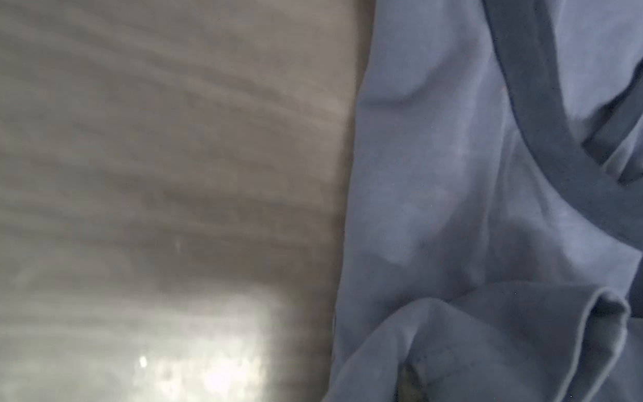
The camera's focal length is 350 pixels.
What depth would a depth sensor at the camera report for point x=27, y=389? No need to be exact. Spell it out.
One hundred three millimetres
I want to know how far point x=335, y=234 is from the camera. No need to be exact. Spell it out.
One hundred sixteen millimetres
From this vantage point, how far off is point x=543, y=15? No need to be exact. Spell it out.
One hundred nine millimetres
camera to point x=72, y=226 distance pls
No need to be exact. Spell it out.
Ninety-seven millimetres
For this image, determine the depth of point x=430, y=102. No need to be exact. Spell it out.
One hundred seven millimetres
